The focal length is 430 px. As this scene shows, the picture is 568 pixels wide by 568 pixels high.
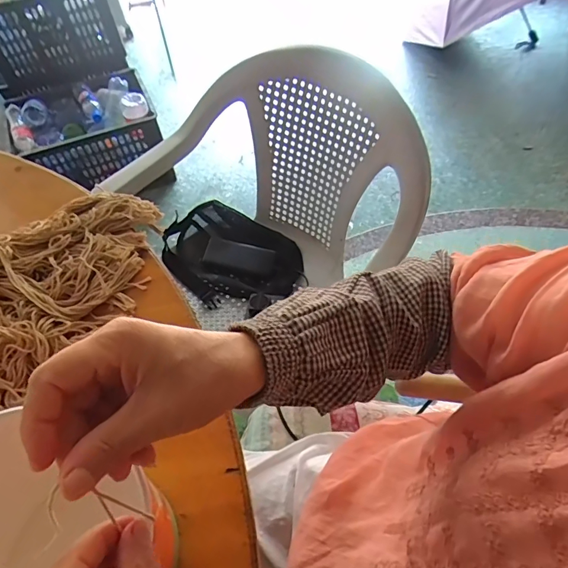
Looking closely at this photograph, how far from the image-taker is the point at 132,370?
217 mm

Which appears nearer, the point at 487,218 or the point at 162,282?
the point at 162,282

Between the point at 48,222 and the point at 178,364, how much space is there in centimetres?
38.5

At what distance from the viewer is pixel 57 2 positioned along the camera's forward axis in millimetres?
1365

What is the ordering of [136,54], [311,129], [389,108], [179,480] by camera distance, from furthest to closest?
[136,54], [311,129], [389,108], [179,480]

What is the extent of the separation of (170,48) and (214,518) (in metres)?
2.08

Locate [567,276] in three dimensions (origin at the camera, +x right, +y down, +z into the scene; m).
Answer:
(0.171, -0.004, 0.258)

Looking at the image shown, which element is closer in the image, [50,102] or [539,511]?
[539,511]

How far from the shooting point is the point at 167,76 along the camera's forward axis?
1998mm

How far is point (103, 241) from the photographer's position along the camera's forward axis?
49.8 cm

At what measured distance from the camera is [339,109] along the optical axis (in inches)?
29.98

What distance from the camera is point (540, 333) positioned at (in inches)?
10.56

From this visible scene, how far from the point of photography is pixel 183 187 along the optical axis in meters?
1.67

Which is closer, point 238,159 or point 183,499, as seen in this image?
point 183,499

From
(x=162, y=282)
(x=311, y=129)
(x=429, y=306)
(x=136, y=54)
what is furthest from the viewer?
(x=136, y=54)

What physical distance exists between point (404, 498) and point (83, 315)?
0.38 meters

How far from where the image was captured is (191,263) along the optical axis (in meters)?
0.95

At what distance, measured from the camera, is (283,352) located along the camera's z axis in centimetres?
25.3

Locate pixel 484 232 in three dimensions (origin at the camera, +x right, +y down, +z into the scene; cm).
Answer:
(70.5, -18.2, 150.0)

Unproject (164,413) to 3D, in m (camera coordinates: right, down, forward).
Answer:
(-0.061, 0.066, 0.217)

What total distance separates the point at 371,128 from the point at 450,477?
57.7 centimetres

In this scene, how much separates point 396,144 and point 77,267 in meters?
0.50

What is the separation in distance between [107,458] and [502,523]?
0.726 ft
